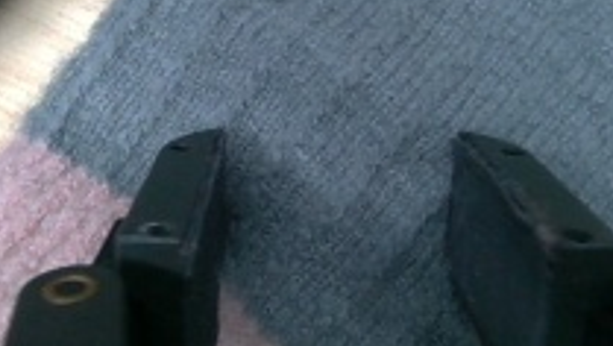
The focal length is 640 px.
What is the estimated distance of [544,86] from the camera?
0.109 meters

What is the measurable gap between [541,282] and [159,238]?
40 millimetres

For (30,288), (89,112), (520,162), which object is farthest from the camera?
(89,112)

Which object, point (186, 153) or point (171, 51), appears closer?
point (186, 153)

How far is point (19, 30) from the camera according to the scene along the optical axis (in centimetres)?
11.9

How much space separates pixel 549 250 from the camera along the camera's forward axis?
6.5cm

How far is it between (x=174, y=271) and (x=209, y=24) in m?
0.056

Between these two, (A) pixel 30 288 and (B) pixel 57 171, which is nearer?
(A) pixel 30 288

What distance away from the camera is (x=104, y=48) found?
108mm

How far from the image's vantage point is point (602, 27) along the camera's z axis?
0.367 feet

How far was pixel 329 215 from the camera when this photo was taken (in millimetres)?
106

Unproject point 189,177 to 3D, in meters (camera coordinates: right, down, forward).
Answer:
(-0.015, 0.000, 0.079)

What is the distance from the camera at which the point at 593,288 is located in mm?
66

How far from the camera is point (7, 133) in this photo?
117mm

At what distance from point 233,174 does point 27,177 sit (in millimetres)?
34

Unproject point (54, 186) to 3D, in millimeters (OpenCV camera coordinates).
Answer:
(-41, 2, 101)

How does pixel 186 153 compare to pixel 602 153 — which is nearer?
pixel 186 153

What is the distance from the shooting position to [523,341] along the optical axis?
0.233ft

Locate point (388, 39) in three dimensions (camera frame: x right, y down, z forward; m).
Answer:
(0.014, -0.023, 0.111)

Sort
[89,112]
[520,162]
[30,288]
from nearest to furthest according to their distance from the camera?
1. [30,288]
2. [520,162]
3. [89,112]

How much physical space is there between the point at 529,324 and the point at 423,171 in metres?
0.037

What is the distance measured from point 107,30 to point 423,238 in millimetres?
64
